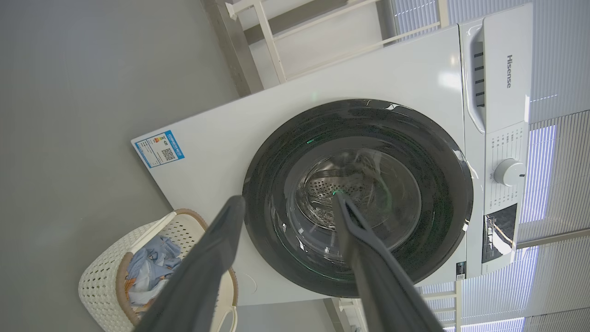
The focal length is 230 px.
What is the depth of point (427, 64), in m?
0.353
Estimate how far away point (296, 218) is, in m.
0.539
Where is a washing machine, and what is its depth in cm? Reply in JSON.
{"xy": [396, 128], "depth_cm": 38.2}
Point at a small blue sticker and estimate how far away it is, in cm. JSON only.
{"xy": [158, 149], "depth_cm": 49.7}
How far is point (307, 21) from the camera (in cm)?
100.0
